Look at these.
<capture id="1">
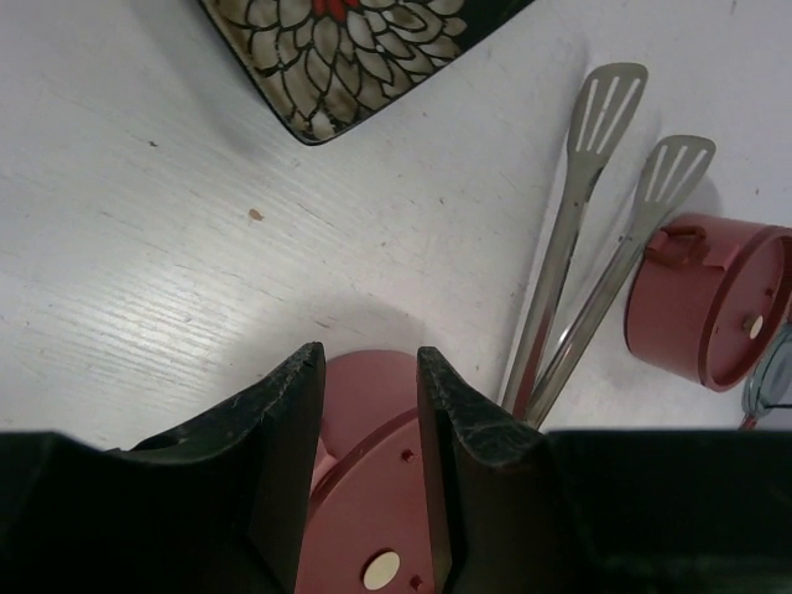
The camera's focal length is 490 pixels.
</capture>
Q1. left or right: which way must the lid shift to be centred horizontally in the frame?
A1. left

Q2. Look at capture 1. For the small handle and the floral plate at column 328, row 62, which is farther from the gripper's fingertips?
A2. the small handle

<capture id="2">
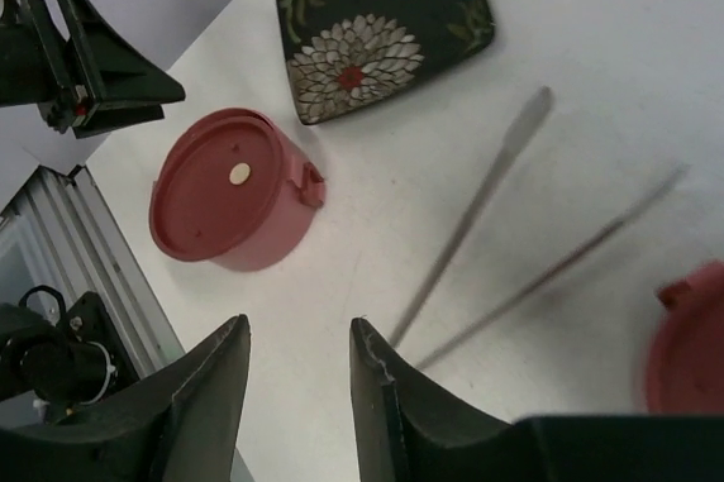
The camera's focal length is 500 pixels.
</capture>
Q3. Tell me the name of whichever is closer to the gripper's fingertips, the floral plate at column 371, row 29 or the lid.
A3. the lid

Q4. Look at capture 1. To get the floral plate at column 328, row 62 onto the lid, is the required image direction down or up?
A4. down

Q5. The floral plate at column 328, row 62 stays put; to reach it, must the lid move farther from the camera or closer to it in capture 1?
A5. closer

